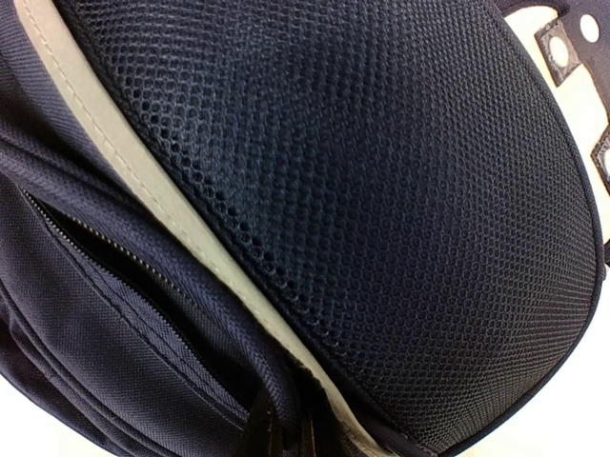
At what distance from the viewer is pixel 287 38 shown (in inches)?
2.67

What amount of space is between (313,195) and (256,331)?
32 mm

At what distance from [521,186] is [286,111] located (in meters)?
0.081

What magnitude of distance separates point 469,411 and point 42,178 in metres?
0.142

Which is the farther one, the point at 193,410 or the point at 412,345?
the point at 193,410

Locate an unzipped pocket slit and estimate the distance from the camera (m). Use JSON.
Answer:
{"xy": [114, 257], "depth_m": 0.087}

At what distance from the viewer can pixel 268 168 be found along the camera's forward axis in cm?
6.9

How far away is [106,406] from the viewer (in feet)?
0.327

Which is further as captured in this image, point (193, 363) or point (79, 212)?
point (193, 363)

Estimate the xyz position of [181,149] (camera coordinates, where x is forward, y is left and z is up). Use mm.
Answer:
(63, 24, 16)

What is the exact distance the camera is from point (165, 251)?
0.062 meters

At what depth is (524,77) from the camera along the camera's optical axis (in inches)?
3.60

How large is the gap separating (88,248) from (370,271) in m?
0.082

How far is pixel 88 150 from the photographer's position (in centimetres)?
5.9

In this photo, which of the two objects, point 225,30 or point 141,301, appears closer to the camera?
point 225,30

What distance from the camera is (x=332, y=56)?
0.235ft

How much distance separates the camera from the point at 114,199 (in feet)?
0.199

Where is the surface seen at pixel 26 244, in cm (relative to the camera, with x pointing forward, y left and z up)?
(9.0, 9.7, -0.5)
